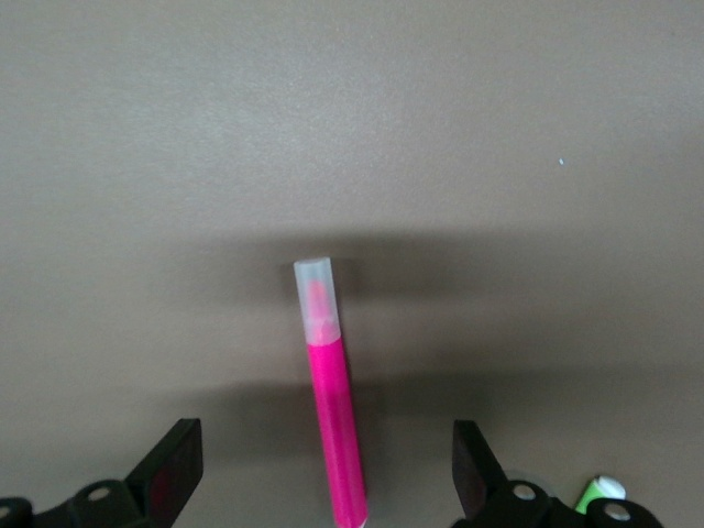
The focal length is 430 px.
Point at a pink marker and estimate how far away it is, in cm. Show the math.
Position in the image: (330, 386)
Edges: (314, 396), (350, 391)
Apparent size = sqrt((350 - 314)^2 + (396 - 391)^2) = 36 px
Actual size: about 1.6 cm
Distance from the camera = focal length * actual size / apparent size = 430 * 1.6 / 36 = 19.1 cm
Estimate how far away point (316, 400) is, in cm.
19.6
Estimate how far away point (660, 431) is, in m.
0.207
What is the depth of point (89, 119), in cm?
17.2
